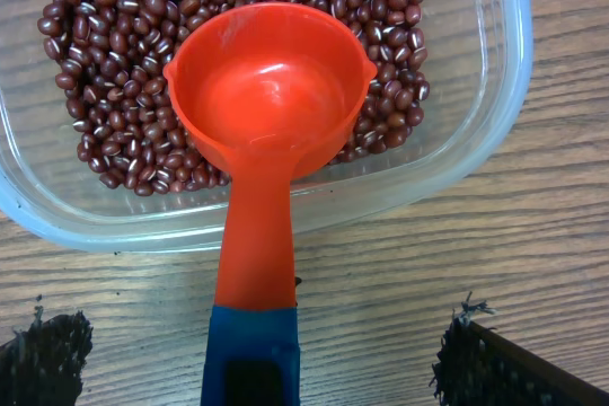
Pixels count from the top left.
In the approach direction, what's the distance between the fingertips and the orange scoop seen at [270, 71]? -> ~6.7 centimeters
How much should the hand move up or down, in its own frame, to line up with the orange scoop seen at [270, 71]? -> up: 5.9 centimeters
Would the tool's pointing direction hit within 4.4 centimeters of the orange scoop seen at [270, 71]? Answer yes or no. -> no
